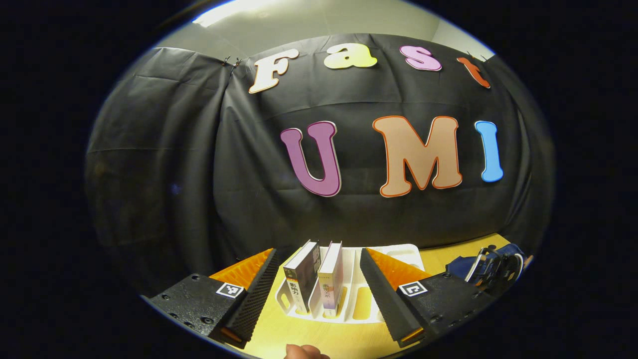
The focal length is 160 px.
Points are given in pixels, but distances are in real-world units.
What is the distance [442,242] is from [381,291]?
67.4 centimetres

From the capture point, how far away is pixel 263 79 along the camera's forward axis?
616 mm

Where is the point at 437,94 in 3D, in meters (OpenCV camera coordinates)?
(0.437, -0.364, 0.370)

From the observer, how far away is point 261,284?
8.4cm

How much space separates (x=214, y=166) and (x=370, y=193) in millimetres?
676

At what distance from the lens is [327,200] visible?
23.53 inches

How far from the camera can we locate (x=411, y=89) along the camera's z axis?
40.5 centimetres

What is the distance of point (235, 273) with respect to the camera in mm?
87

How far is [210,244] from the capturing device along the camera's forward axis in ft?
1.779

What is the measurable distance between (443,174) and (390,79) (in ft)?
1.432

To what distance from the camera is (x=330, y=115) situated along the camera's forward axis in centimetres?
52.8

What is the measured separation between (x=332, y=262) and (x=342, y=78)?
0.679 metres

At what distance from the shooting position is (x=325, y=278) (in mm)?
237

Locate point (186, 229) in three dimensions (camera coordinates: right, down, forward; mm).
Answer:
(-561, 227, 475)

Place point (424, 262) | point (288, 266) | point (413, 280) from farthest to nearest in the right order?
point (424, 262) > point (288, 266) > point (413, 280)

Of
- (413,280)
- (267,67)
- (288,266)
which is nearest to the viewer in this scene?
(413,280)

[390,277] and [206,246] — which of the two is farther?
[206,246]

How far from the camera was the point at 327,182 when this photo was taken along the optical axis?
0.566m

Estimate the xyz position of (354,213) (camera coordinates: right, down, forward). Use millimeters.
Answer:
(134, 132, 573)

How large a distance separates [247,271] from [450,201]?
0.646 m

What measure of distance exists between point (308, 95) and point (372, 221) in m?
0.609

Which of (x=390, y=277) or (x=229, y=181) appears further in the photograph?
(x=229, y=181)

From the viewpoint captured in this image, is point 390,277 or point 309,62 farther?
point 309,62
